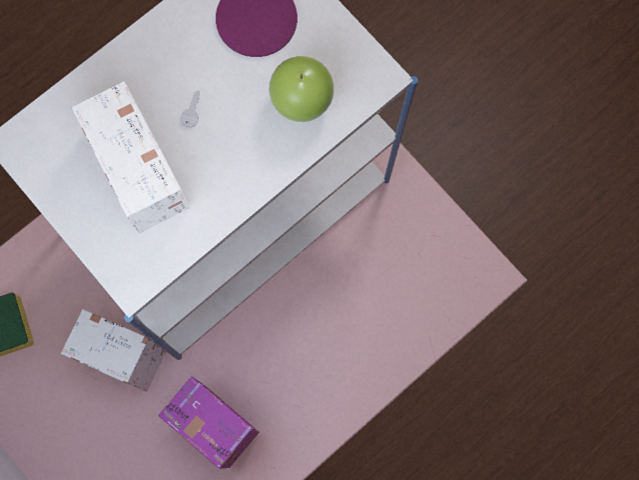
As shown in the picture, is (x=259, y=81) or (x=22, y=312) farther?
(x=22, y=312)

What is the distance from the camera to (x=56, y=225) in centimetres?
102.8

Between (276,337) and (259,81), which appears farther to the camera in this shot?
(276,337)

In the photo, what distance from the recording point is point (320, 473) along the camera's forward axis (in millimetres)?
2187

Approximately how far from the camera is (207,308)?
1.392 metres

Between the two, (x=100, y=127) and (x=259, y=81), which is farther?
(x=259, y=81)

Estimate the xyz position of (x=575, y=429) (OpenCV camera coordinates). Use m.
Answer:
(0.572, 0.422, 2.212)

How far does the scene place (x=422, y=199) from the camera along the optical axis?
1.443m

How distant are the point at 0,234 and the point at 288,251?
1127mm

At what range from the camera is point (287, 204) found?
123.0 cm

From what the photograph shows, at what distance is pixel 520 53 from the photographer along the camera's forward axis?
7.895 feet

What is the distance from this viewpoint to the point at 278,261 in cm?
140.8

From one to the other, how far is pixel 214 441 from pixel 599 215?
1.396m

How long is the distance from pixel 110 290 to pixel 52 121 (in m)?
0.194

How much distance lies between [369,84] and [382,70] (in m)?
0.021

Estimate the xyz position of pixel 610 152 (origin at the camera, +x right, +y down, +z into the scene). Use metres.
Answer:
(0.691, -0.207, 2.354)

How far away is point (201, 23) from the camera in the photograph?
107.8cm

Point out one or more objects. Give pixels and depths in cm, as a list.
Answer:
- box (130, 157): 96.8 cm
